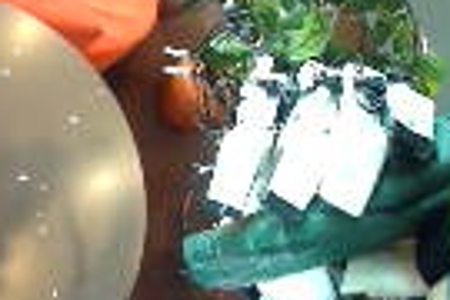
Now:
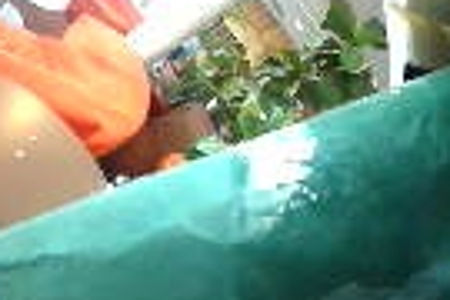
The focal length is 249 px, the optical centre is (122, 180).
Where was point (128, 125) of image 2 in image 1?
[135, 27]
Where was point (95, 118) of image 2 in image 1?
[95, 24]
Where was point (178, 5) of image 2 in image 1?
out of view
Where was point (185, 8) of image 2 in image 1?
out of view
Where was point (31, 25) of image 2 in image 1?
out of view
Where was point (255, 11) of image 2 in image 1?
out of view
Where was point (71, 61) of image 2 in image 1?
out of view
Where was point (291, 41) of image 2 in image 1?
out of view
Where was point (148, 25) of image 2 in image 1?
out of view
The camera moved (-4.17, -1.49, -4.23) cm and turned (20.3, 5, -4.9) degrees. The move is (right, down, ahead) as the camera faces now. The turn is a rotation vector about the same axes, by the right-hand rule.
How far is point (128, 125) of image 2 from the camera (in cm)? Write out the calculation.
Match in image 1: (135, 27)
Lens distortion: too large to triangulate
Depth ~ 184.4 cm
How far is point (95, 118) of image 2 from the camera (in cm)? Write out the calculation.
Match in image 1: (95, 24)
Lens distortion: too large to triangulate
Depth ~ 110.7 cm
